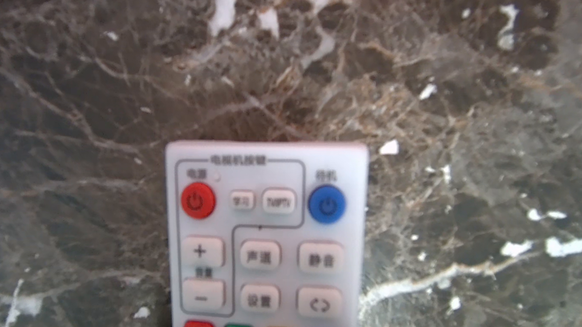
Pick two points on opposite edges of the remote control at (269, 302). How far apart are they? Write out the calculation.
Real size ≈ 4.7 cm
Opposite edges: (171, 302), (357, 302)
Size in the image = 357 - 171 = 186 px
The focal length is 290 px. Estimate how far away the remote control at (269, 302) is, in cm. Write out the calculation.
Depth = focal length * real size / size in the image = 290 * 4.7 / 186 = 7.3 cm
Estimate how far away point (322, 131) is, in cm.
9.0
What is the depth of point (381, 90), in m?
0.090
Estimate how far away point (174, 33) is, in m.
0.082
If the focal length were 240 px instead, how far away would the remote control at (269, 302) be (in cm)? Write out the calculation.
Depth = focal length * real size / size in the image = 240 * 4.7 / 186 = 6.1 cm
